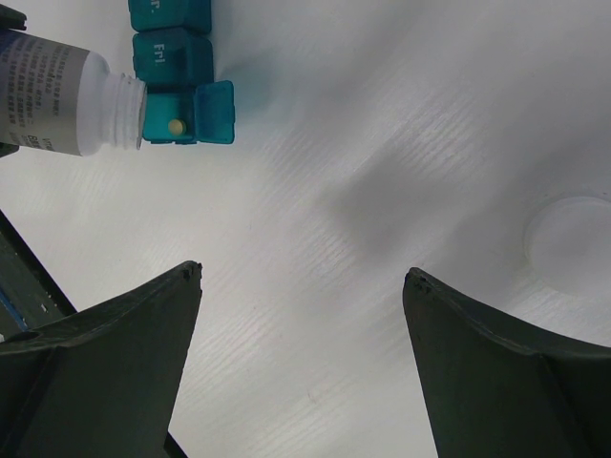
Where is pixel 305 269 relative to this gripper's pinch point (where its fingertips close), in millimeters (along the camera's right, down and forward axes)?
(2, 5, 60)

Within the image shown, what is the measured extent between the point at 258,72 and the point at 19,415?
177mm

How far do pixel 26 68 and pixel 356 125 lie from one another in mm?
145

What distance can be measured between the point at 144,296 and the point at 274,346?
0.455ft

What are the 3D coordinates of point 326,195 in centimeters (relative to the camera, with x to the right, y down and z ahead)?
(1.0, -1.7, 19.4)

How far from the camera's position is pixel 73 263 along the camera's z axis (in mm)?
299

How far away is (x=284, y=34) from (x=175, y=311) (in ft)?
0.47

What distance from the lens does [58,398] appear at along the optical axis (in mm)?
66

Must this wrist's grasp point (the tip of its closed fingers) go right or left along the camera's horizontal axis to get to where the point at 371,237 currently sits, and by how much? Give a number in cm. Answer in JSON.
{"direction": "right", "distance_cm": 3.6}

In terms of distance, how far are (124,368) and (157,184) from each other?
6.87 inches

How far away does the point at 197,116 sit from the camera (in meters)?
0.19

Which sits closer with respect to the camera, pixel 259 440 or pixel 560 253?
pixel 560 253

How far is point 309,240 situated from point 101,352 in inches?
5.31

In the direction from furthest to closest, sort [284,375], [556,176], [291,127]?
[284,375] → [291,127] → [556,176]

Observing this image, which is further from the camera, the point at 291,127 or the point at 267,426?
the point at 267,426

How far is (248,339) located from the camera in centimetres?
23.8

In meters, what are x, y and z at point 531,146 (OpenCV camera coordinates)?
(0.092, -0.034, 0.152)

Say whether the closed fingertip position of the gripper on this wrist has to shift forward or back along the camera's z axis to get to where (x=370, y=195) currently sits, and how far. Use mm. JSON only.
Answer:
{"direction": "forward", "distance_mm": 35}

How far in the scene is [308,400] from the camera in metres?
0.23

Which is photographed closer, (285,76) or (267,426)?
(285,76)

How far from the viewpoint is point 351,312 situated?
8.00 inches

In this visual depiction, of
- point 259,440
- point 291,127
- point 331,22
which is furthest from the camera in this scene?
point 259,440

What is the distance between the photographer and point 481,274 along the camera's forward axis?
0.17 m

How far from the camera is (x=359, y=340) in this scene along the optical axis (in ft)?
0.67

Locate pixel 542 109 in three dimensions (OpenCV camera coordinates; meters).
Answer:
(0.094, -0.047, 0.147)

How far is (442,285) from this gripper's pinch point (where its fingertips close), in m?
0.06

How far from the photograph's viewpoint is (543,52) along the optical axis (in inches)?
5.63
